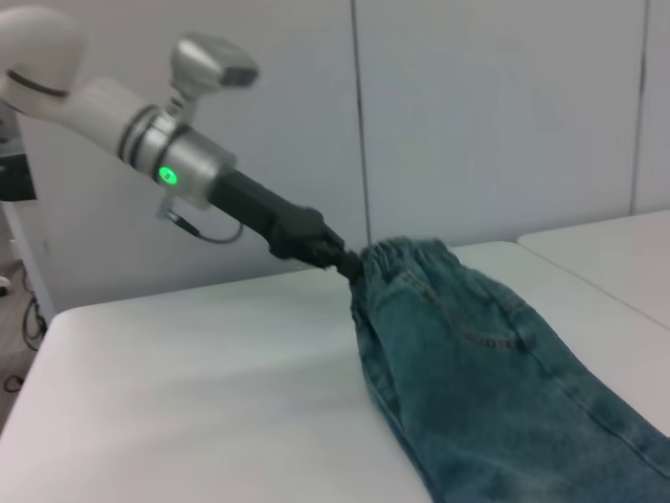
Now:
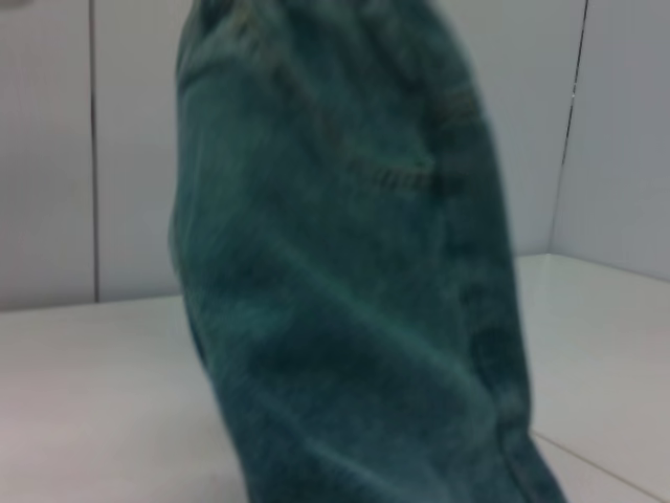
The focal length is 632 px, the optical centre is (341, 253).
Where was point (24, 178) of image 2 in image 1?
[312, 169]
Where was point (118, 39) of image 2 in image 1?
[370, 47]
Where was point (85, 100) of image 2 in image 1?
[349, 101]
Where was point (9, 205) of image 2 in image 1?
[304, 191]
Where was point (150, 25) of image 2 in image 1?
[394, 30]
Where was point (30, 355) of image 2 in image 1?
[329, 304]
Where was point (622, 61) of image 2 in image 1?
out of view
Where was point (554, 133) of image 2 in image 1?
out of view
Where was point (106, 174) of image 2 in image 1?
[369, 157]
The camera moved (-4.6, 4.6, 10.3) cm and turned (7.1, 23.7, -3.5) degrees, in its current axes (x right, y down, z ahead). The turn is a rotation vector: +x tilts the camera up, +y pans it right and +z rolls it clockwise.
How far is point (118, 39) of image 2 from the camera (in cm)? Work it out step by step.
Match in image 1: (370, 47)
Lens distortion: small
With the camera's turn undone = (370, 47) rotated by (-7.1, -23.7, 3.5) degrees = (112, 115)
Shift in y = 115 - 39 = 76 px
Pixels from centre = 115 - 253 = -138 px
Depth = (focal length * move down - pixels from centre * move ahead) / shift = (632 * 4.6 - (-138) * 10.3) / 76 = (2907.2 - (-1421.4)) / 76 = 4328.6 / 76 = 57.0 cm
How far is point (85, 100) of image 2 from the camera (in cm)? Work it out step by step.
Match in image 1: (349, 101)
Lens distortion: small
With the camera's turn undone = (349, 101) rotated by (-7.1, -23.7, 3.5) degrees = (84, 166)
Shift in y = 166 - 100 = 66 px
Pixels from centre = 166 - 253 = -87 px
Depth = (focal length * move down - pixels from centre * move ahead) / shift = (632 * 4.6 - (-87) * 10.3) / 66 = (2907.2 - (-896.1)) / 66 = 3803.3 / 66 = 57.6 cm
